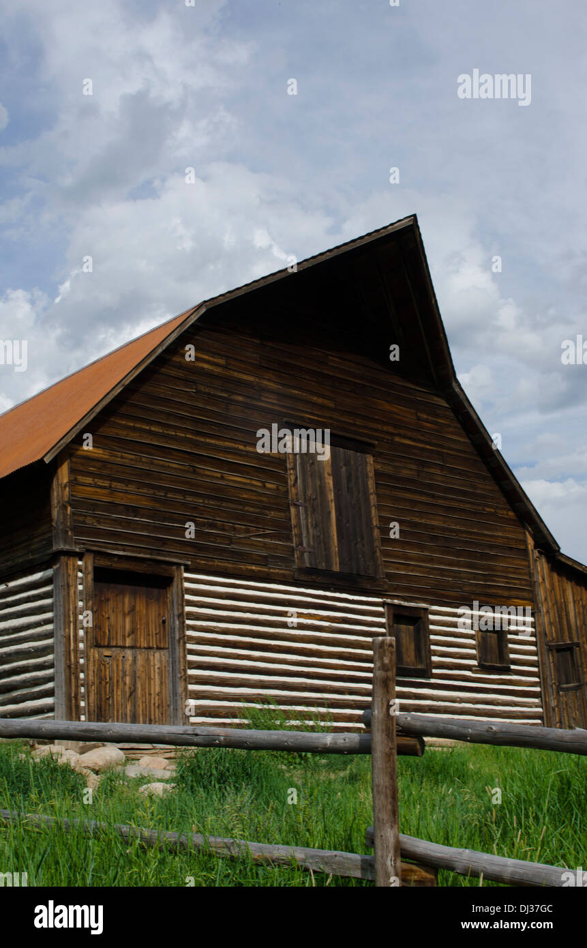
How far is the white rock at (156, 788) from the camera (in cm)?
832.8
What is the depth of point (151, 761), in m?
11.930
